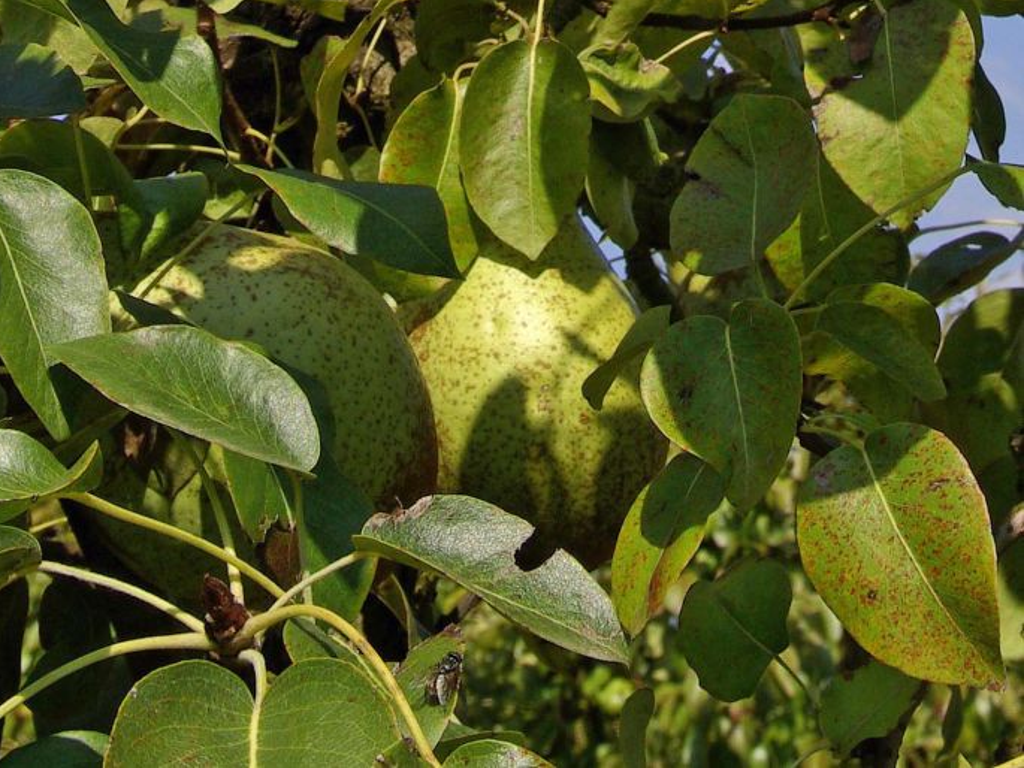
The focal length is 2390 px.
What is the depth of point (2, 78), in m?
0.591
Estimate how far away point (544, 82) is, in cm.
66.3
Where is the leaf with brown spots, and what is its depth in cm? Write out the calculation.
Pixel: (905, 555)
Opposite edges: (851, 444), (970, 686)
Span in the image = √((970 − 851)² + (686 − 444)²) = 270 px
True span ≈ 6.4 cm
Distance from the camera = focal length × true span / span in the image = 2390 × 6.4 / 270 = 56.7 cm
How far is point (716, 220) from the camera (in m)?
0.641
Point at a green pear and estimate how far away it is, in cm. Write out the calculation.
Pixel: (535, 392)
Opposite edges: (500, 245), (583, 562)
Span in the image = √((583 − 500)² + (562 − 245)²) = 328 px
True span ≈ 9.4 cm
Distance from the camera = focal length × true span / span in the image = 2390 × 9.4 / 328 = 68.5 cm
